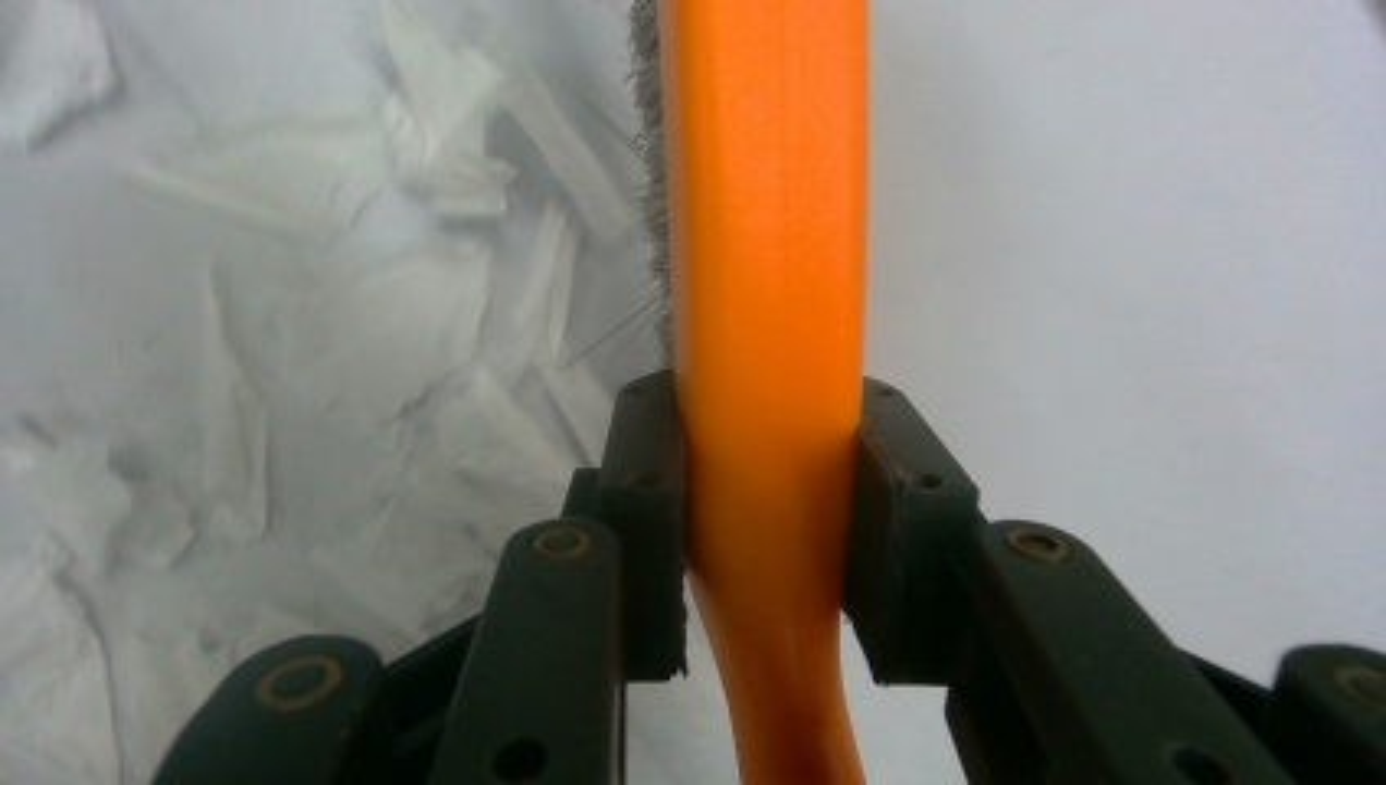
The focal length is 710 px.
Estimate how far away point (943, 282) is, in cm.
19.1
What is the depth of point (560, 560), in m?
0.07
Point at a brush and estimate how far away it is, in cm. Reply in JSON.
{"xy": [746, 80], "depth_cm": 7.7}
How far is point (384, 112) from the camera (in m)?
0.17
